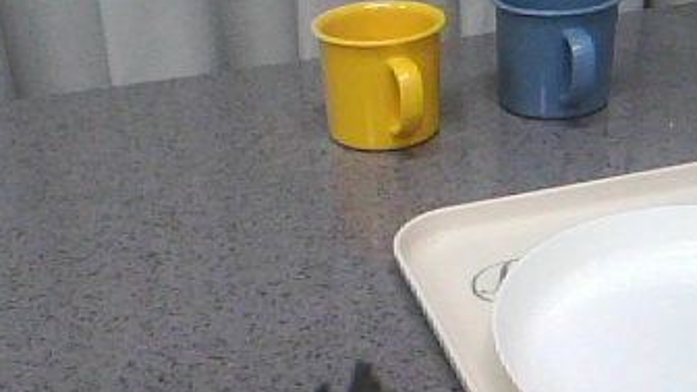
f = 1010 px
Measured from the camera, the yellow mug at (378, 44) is 56.0 centimeters away.
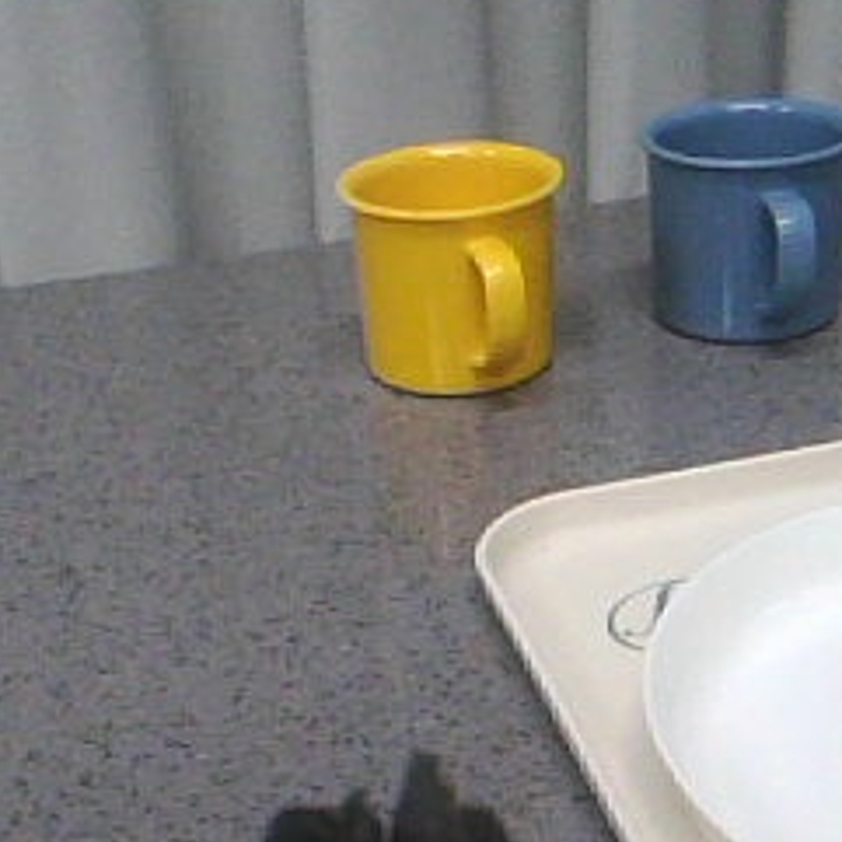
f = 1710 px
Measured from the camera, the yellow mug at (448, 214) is 55.9 centimeters away.
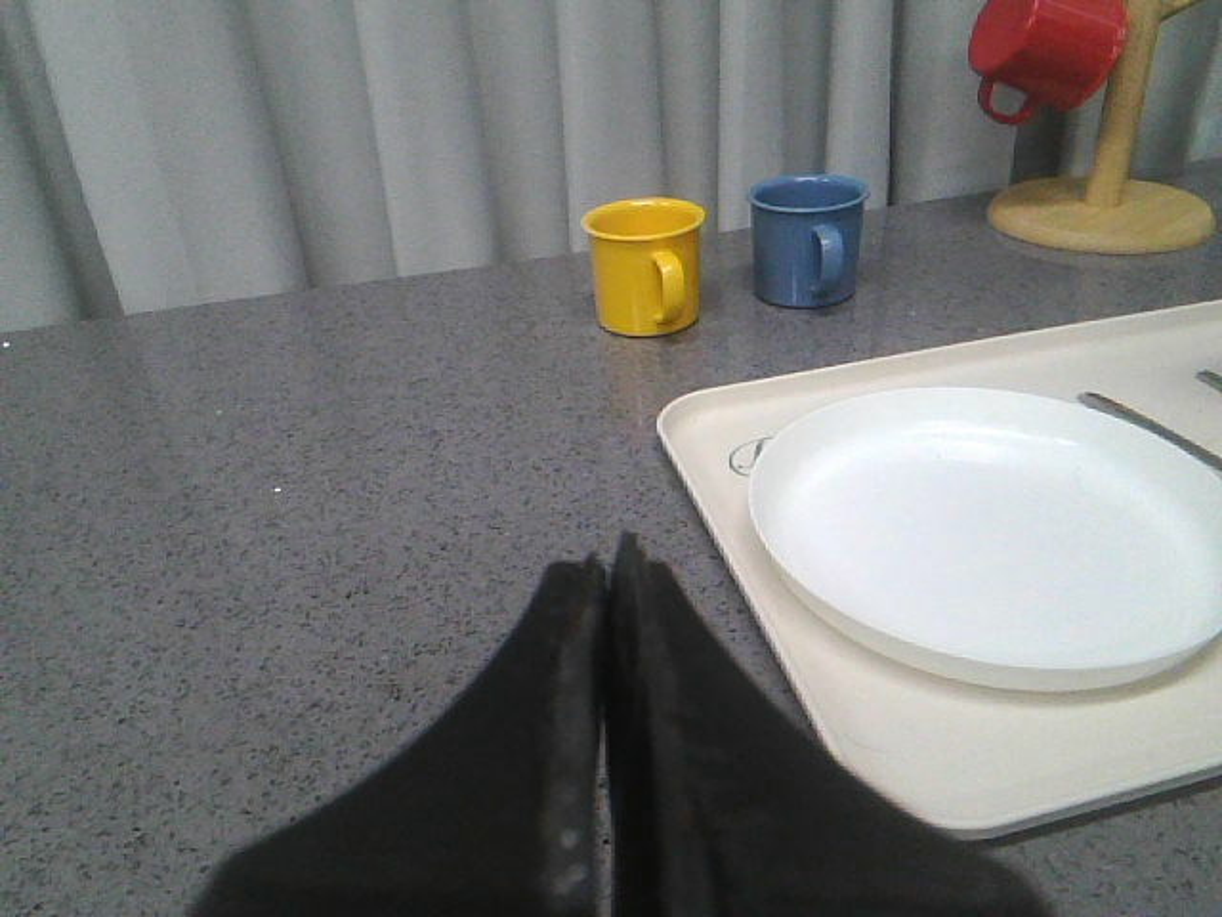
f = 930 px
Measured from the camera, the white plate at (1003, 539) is 38.7 centimeters away.
